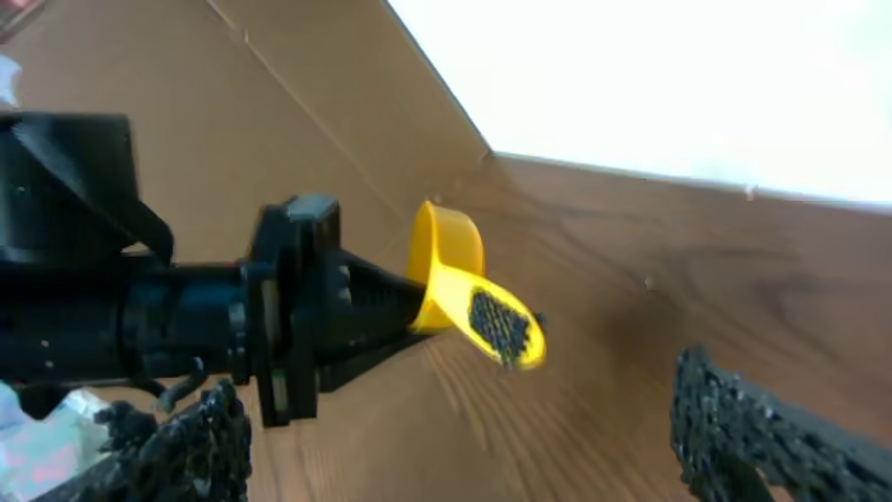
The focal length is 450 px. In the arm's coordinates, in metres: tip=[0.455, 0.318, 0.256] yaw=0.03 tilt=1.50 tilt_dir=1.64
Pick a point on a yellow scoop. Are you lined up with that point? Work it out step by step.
Yellow scoop: at (468, 304)
Spot straight below the gripper: below the image
Offset right in the image ~ -0.004 m
Offset up in the image ~ 0.068 m
Image right, in the arm's axes = (cos(yaw), sin(yaw)) = (cos(0.03), sin(0.03)) = (1.000, 0.030)
Image up, in the arm's axes = (-sin(yaw), cos(yaw)) = (-0.030, 1.000)
Move = offset right * image right + offset up * image up = -0.004 * (1.000, 0.030) + 0.068 * (-0.030, 1.000) = (-0.006, 0.068) m
New position = tip + move = (0.455, 0.318) + (-0.006, 0.068) = (0.449, 0.386) m
Distance to move = sqrt((-0.006)**2 + 0.068**2) = 0.068 m
Lined up (within 0.02 m)? 0.068 >= 0.02, so no
